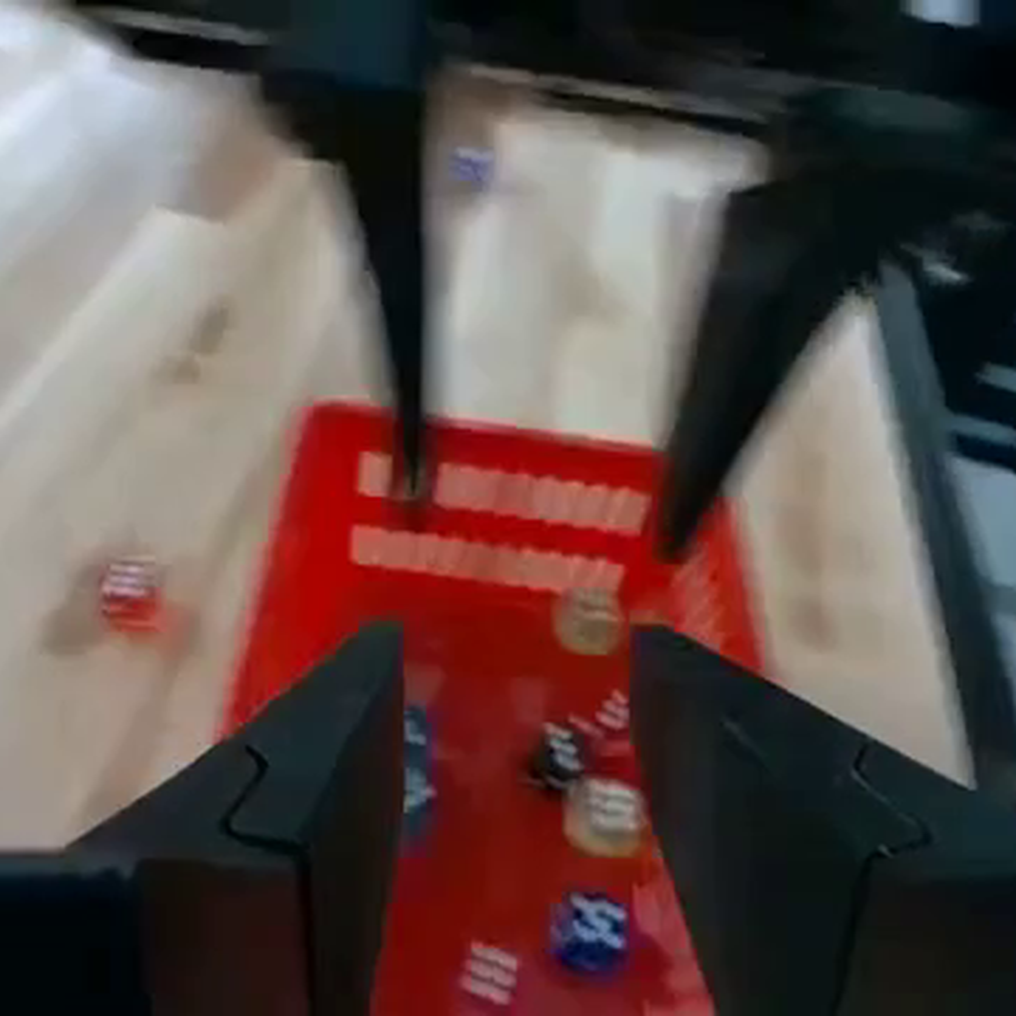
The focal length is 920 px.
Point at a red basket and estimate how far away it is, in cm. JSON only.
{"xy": [529, 526], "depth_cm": 25.8}
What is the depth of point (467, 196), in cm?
44.1
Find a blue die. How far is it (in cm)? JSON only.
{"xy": [585, 918], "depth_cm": 20.0}
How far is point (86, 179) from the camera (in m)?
0.405
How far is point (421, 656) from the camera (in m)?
0.257
